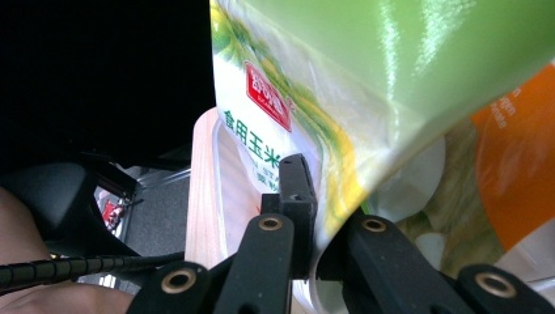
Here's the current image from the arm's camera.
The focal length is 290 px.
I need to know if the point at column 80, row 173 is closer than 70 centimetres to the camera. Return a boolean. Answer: true
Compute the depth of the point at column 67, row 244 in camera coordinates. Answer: Estimated at 35.2 centimetres.
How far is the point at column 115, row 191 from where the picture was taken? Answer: 126.5 centimetres or so.
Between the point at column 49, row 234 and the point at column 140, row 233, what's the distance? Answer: Looks like 98.4 centimetres.
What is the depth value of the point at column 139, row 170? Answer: I'd say 138.5 centimetres.
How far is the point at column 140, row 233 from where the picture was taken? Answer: Its depth is about 115.7 centimetres.
